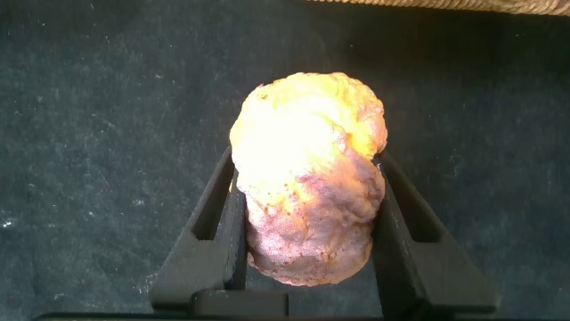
the bread roll @ (308, 178) long side = 7.0 centimeters.
the bread roll @ (308, 178) distance from lens = 8.1 centimeters.
the bread roll @ (308, 178) - width = 4.3 centimeters.
